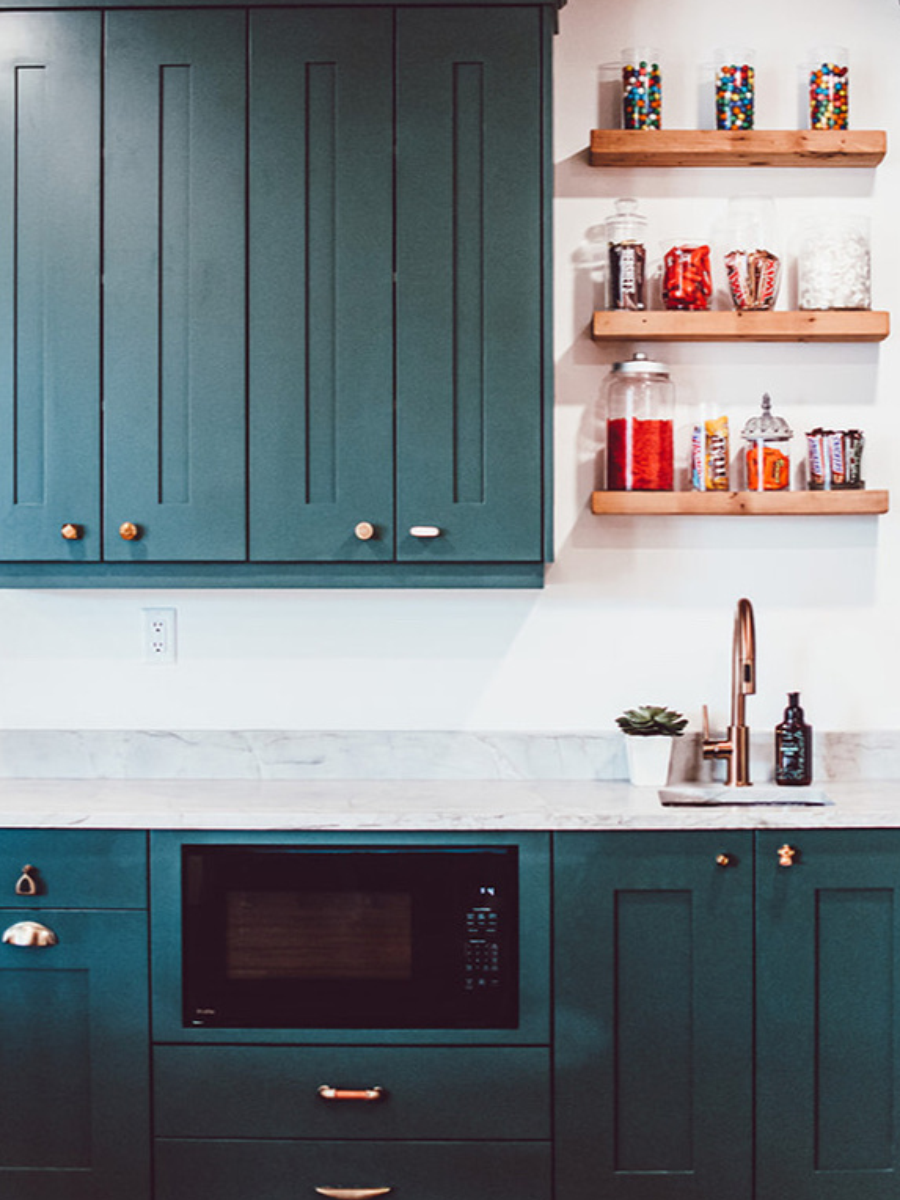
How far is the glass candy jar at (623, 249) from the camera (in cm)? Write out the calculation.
Edges: (626, 200), (625, 310)
Real size ~ 21.9 cm
Size in the image = sqrt((626 - 625)**2 + (310 - 200)**2) = 110 px
Focal length ~ 1660 px
Distance = focal length * real size / size in the image = 1660 * 21.9 / 110 = 330.5 cm
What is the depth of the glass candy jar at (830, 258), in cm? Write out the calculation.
Edges: (834, 210), (834, 309)
Real size ~ 19.9 cm
Size in the image = 309 - 210 = 99 px
Distance = focal length * real size / size in the image = 1660 * 19.9 / 99 = 333.7 cm
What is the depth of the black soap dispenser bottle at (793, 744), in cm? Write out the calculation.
Edges: (793, 692), (793, 786)
Real size ~ 18.4 cm
Size in the image = 786 - 692 = 94 px
Distance = focal length * real size / size in the image = 1660 * 18.4 / 94 = 324.9 cm
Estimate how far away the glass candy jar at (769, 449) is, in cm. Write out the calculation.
Edges: (766, 393), (766, 492)
Real size ~ 19.8 cm
Size in the image = 492 - 393 = 99 px
Distance = focal length * real size / size in the image = 1660 * 19.8 / 99 = 332.0 cm
